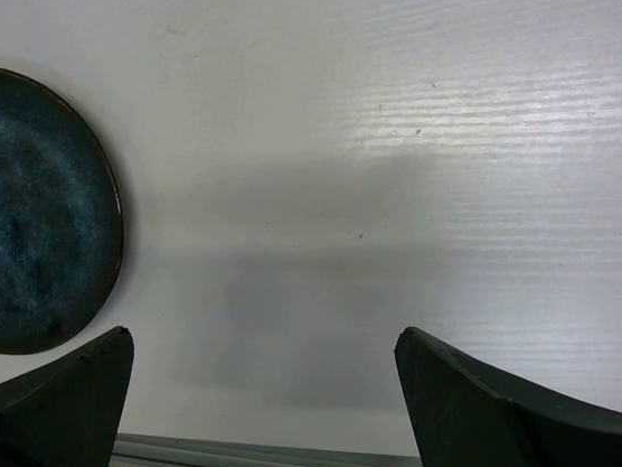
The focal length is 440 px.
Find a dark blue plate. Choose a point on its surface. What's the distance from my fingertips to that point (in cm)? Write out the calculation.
Where the fingertips would meet: pixel (263, 335), depth ≈ 14.9 cm
Dark blue plate: pixel (13, 220), depth ≈ 25.9 cm
Ahead = object depth − fingertip depth = 25.9 − 14.9 = 11.0 cm
Right of the fingertips ≈ -15.0 cm
Down from the fingertips ≈ -5.2 cm
Total distance = √(ahead² + right² + down²) = √(11.0² + (-15.0)² + (-5.2)²) = 19.3 cm
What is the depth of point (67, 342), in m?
0.280
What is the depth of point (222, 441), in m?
0.267
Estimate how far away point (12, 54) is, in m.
0.243
